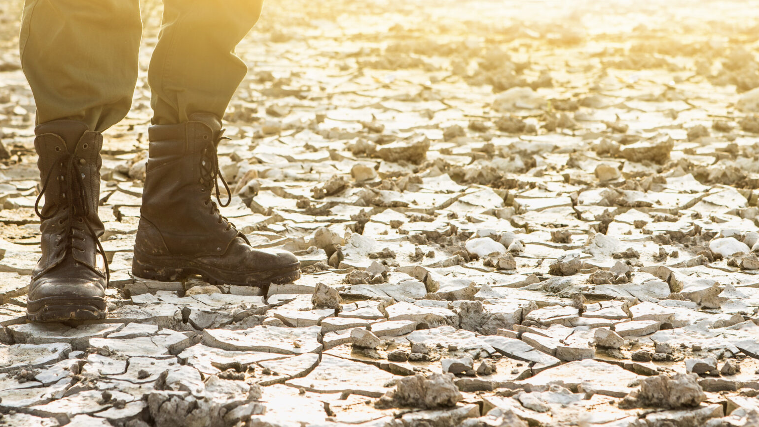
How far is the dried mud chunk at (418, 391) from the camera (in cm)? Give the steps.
Edge pixels: (380, 398), (462, 398)
Actual size ≈ 13.9 cm
Size in the image = 462 - 380 = 82 px
Focal length ≈ 940 px
Distance = focal length × actual size / size in the image = 940 × 13.9 / 82 = 159.3 cm
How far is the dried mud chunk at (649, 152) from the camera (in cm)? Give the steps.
Edge pixels: (619, 152), (673, 146)
Actual size ≈ 20.6 cm
Size in the image = √((673 - 619)² + (152 - 146)²) = 54 px
Distance = focal length × actual size / size in the image = 940 × 20.6 / 54 = 358.6 cm
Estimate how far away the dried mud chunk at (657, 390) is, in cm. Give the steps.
Edge pixels: (620, 401), (705, 398)
Actual size ≈ 14.4 cm
Size in the image = √((705 - 620)² + (401 - 398)²) = 85 px
Distance = focal length × actual size / size in the image = 940 × 14.4 / 85 = 159.2 cm
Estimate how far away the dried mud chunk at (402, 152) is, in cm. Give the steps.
Edge pixels: (375, 154), (429, 146)
Actual size ≈ 20.8 cm
Size in the image = √((429 - 375)² + (154 - 146)²) = 55 px
Distance = focal length × actual size / size in the image = 940 × 20.8 / 55 = 355.5 cm
